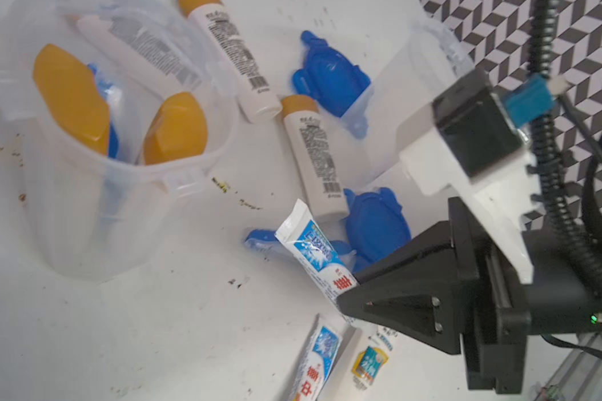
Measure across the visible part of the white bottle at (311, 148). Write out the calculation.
Physical span ≈ 12.2 cm
Opposite edges: (295, 94), (332, 219)
Span in the image = √((332 - 295)² + (219 - 94)²) = 130 px
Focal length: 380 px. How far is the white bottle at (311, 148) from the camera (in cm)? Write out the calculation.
Depth = focal length · physical span / span in the image = 380 · 12.2 / 130 = 35.7 cm
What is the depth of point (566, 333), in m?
0.206
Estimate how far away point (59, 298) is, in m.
0.230
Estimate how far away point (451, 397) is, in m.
0.395
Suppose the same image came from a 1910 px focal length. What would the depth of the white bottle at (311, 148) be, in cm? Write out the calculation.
Depth = focal length · physical span / span in the image = 1910 · 12.2 / 130 = 179.2 cm
